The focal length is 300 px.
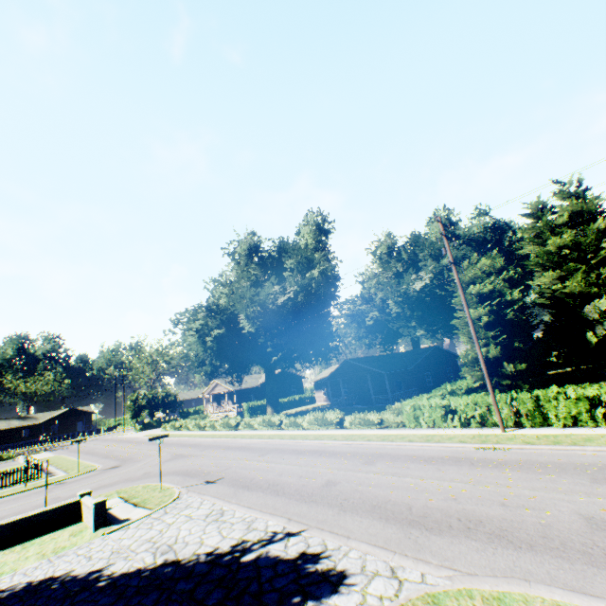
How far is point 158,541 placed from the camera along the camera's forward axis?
9406mm

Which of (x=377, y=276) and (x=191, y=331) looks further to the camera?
(x=377, y=276)

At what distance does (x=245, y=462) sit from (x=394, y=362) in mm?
24352

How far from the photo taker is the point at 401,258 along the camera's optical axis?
4925 cm

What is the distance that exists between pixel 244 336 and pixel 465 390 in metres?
22.2

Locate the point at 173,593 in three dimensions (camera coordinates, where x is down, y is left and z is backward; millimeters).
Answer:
(6488, 2889, -6773)

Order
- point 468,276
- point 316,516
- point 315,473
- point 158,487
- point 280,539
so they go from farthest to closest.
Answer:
point 468,276, point 158,487, point 315,473, point 316,516, point 280,539

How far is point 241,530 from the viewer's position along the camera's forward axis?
29.8 feet

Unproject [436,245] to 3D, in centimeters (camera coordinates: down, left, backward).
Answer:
(-897, -2098, -4744)

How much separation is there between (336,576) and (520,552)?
12.5 ft

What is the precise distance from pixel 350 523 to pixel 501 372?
23004mm

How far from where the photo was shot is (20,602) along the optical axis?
24.2 feet

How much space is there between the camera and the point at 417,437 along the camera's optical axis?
16.6 meters

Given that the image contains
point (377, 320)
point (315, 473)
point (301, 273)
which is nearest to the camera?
point (315, 473)

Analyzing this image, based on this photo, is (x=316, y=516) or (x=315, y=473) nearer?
(x=316, y=516)

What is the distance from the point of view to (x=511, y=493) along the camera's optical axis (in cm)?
872

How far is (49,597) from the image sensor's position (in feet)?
24.2

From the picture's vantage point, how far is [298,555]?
7336 mm

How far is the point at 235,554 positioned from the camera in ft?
25.7

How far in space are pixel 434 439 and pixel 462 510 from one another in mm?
7951

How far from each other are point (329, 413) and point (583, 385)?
15.7m

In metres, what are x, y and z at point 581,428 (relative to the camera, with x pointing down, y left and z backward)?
(5.59, -12.42, -13.50)
